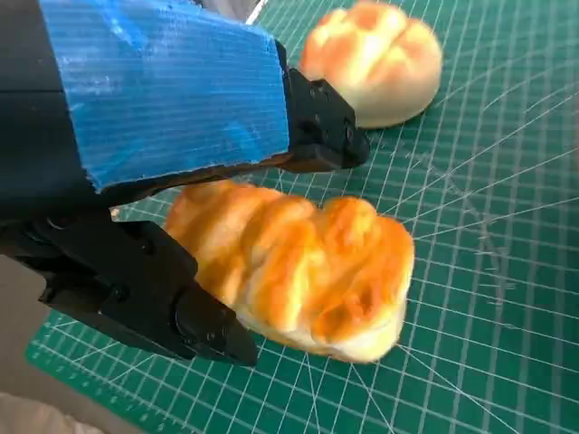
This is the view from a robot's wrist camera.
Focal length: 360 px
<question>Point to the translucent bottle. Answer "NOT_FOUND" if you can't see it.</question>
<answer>NOT_FOUND</answer>
<question>From this vantage point, how far off is the round bun? [cm]
Answer "NOT_FOUND" if you can't see it.</question>
<answer>17.6</answer>
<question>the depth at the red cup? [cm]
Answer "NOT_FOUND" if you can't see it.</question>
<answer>NOT_FOUND</answer>
